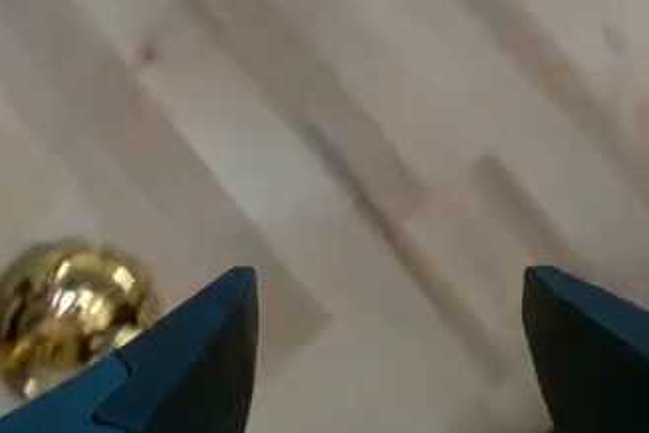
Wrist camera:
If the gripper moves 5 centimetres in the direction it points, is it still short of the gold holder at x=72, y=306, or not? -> yes
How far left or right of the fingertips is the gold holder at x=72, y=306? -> left by 11.1 centimetres
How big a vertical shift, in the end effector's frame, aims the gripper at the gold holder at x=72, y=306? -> down by 6.7 centimetres
